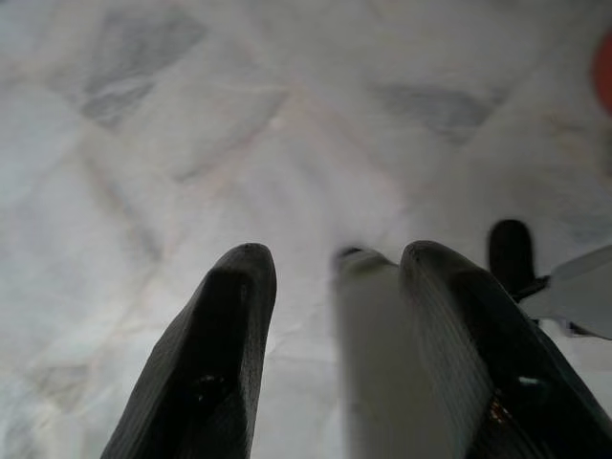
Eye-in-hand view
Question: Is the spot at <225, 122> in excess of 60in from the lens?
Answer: No.

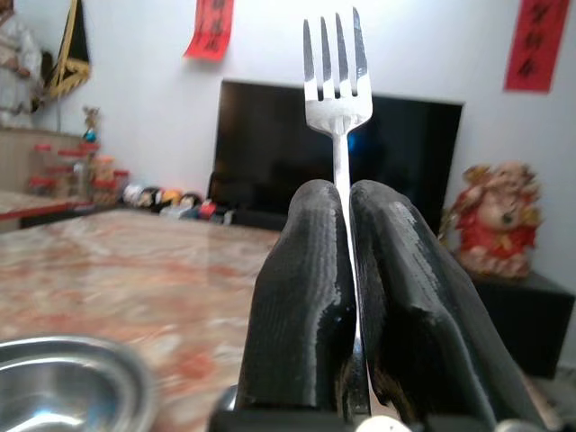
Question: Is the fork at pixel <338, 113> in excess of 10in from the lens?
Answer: No.

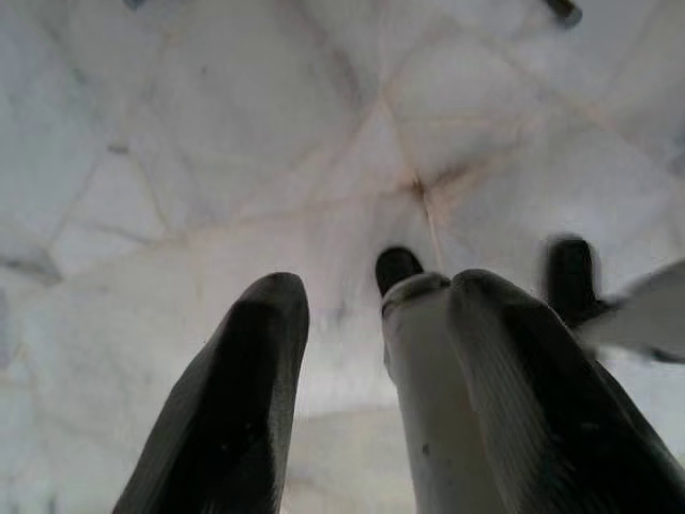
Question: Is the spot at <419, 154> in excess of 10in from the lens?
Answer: Yes.

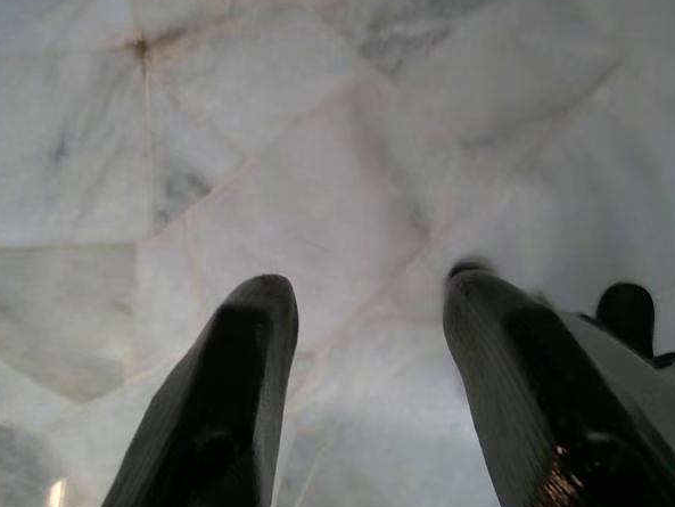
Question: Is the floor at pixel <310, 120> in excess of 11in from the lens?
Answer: Yes.

